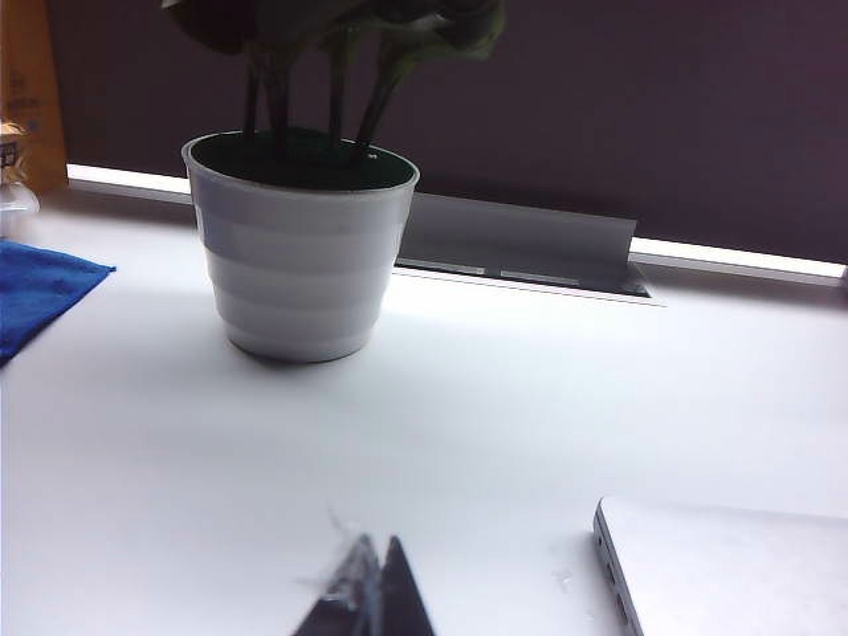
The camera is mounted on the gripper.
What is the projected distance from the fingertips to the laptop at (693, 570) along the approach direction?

About 12.9 cm along the axis.

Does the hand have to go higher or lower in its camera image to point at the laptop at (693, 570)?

Needs to go down.

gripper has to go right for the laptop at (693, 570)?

Yes

